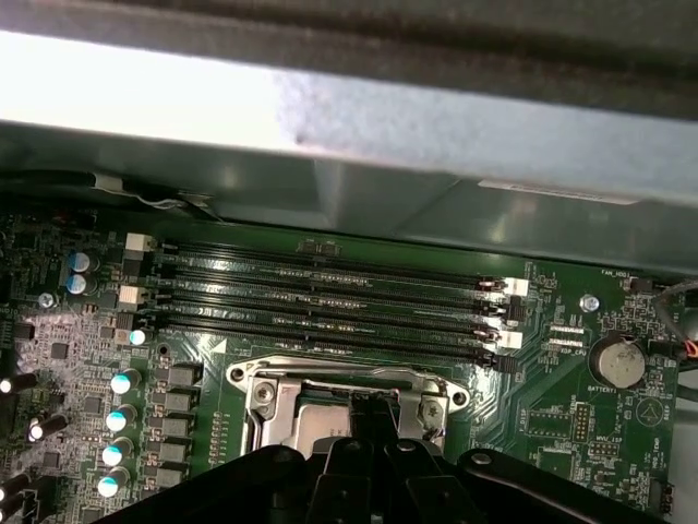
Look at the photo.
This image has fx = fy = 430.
Query: How much distance separates the camera from the point at (x=381, y=310)? (in cm)
Result: approx. 18.4 cm
Query: Please estimate how far the point at (x=381, y=310) lies from the point at (x=34, y=328). (in cm)
Result: approx. 14.7 cm
Query: Distance from camera to the point at (x=539, y=298) minus distance to the point at (x=604, y=27): what is it? (in cm)
Result: approx. 15.5 cm
Query: Between the point at (x=274, y=226) and the point at (x=604, y=27), how far is it? (in cm)
Result: approx. 16.1 cm
Query: camera to the point at (x=413, y=262) distance pls
(in cm)
Result: approx. 18.5 cm
Query: Does the point at (x=554, y=492) lie farther from the camera than the point at (x=34, y=328)? (yes/no)
Result: no
